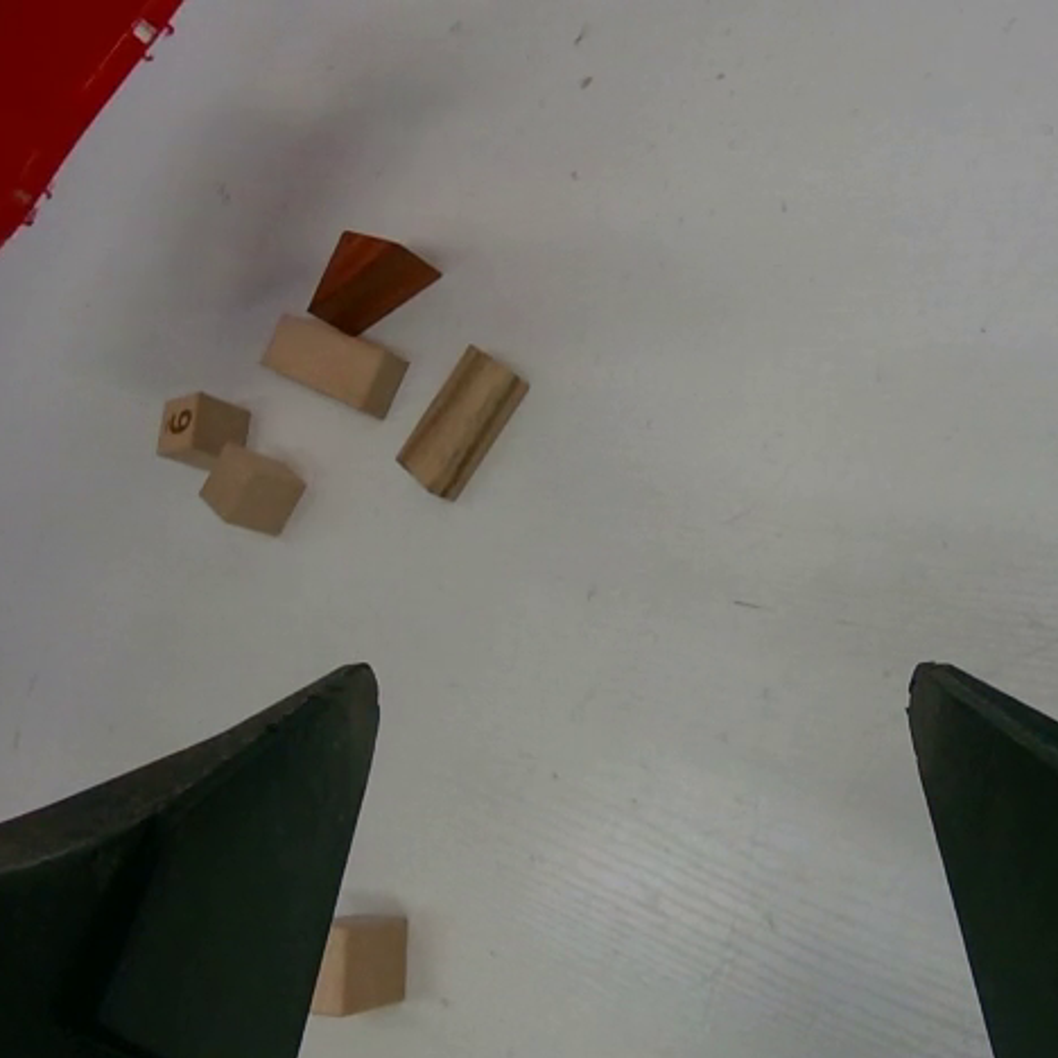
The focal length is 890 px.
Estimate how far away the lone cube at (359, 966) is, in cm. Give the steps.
Physical size ~ 3.4 cm
Edge pixels: (359, 914), (359, 1013)
Apparent size = 1013 - 914 = 99 px
Distance from the camera = focal length * physical size / apparent size = 890 * 3.4 / 99 = 30.6 cm
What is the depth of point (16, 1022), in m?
0.064
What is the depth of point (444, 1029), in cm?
31.5
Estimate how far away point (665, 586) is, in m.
0.313
